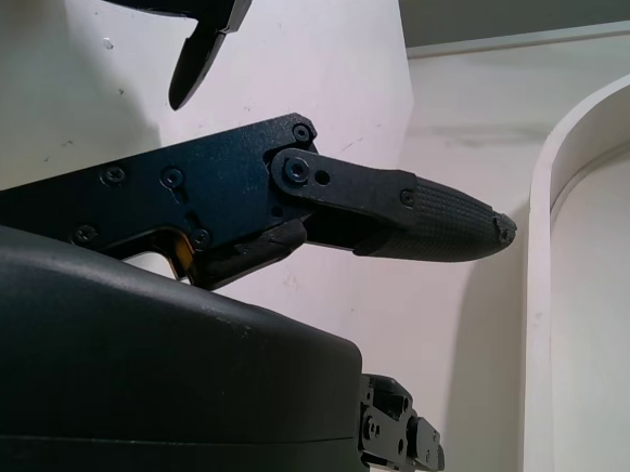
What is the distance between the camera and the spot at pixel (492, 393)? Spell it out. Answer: seventy-three centimetres
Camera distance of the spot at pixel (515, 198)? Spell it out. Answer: ninety-nine centimetres
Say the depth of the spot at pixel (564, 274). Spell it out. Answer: eighty centimetres
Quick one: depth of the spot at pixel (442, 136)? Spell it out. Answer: one hundred twenty-one centimetres
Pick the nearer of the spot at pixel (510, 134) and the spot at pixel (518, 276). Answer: the spot at pixel (518, 276)
